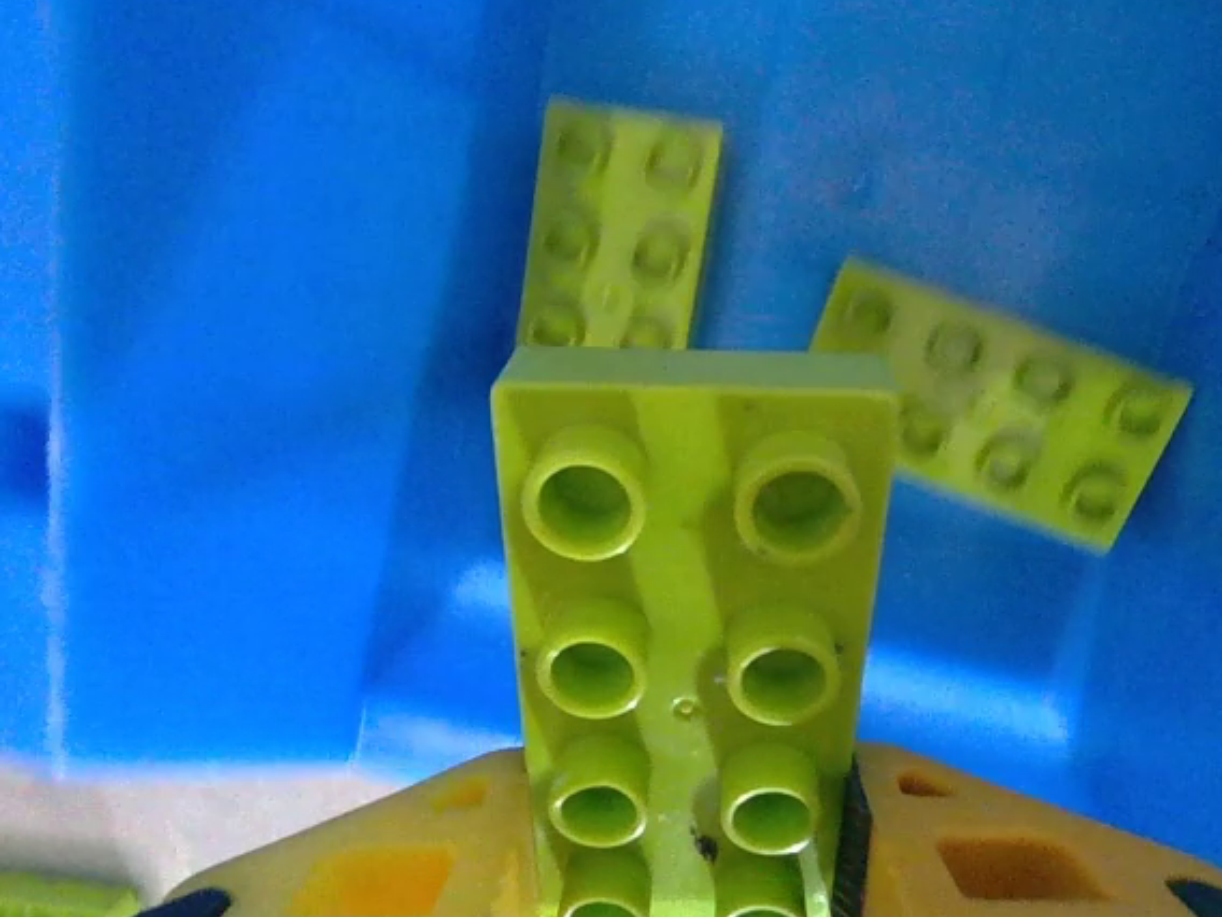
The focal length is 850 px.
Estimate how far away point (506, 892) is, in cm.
6.4
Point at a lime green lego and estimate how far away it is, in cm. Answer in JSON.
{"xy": [1029, 422], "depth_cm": 14.7}
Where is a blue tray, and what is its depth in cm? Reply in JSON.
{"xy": [1115, 151], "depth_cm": 15.3}
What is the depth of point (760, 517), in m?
0.071
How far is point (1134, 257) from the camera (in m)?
0.157
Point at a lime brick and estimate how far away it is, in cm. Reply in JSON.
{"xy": [629, 175], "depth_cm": 15.0}
